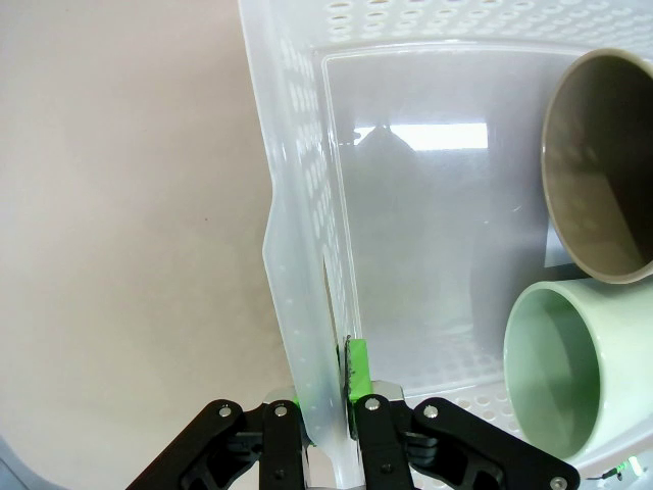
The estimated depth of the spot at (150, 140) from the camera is 174 mm.
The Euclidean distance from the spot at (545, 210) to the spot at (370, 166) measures 112 mm.
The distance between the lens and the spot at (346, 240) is 189 mm.
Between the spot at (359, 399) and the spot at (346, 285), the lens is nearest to the spot at (359, 399).
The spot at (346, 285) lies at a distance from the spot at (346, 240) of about 24 mm.
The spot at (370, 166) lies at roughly 175 mm from the camera.
